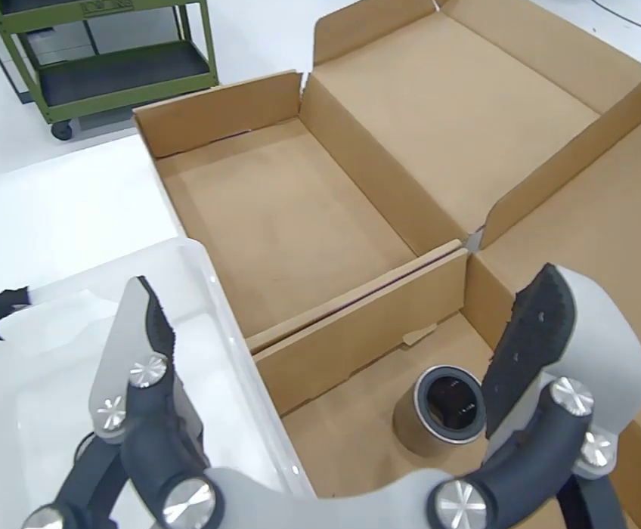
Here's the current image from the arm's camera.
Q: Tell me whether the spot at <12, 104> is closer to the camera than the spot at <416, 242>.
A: no
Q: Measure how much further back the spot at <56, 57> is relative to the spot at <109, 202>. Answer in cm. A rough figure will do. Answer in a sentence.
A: The spot at <56, 57> is farther by 96 cm.
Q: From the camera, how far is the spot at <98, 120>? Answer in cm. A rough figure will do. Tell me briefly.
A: 142 cm from the camera.
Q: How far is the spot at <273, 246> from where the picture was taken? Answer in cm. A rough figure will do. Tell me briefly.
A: 38 cm from the camera.
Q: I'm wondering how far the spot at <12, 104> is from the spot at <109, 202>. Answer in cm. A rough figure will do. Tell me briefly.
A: Approximately 164 cm.
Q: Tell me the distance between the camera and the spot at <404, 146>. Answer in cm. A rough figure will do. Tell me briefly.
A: Depth: 37 cm.
